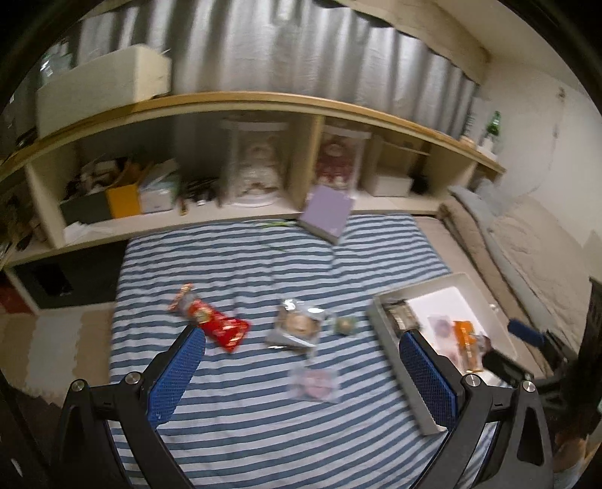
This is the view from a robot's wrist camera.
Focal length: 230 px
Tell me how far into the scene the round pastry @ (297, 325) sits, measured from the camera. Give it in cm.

37.9

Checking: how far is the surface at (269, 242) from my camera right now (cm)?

51.8

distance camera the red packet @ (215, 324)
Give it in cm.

35.8

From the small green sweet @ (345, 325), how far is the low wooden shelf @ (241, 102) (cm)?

46.2

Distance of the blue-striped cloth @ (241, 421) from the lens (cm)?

27.0

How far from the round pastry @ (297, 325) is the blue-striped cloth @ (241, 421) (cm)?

17.2

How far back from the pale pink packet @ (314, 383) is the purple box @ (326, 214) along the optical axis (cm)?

23.8

